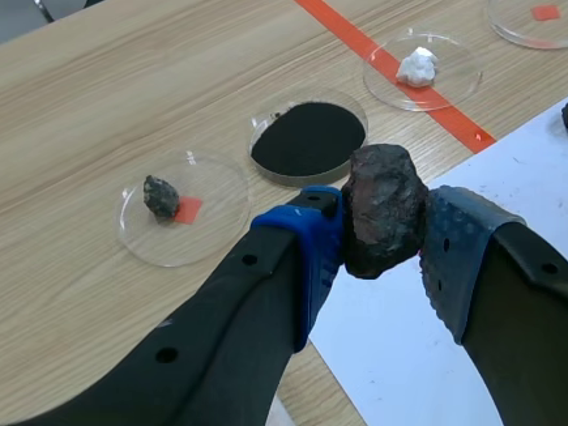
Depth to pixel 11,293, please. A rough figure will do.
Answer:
33 centimetres
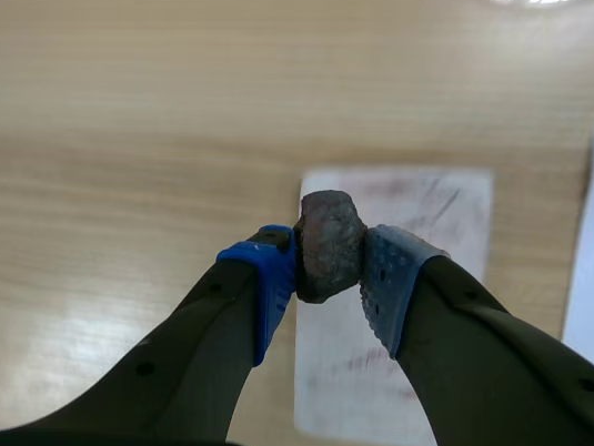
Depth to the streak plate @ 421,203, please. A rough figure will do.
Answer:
14 centimetres
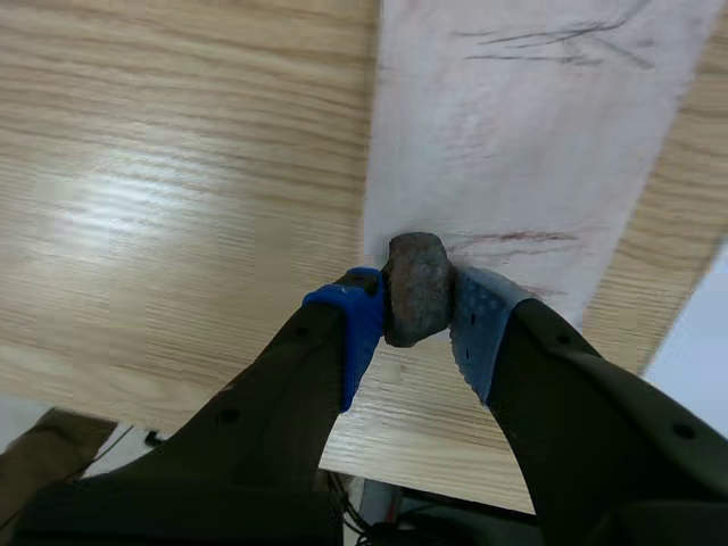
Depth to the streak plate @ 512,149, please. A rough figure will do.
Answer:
10 centimetres
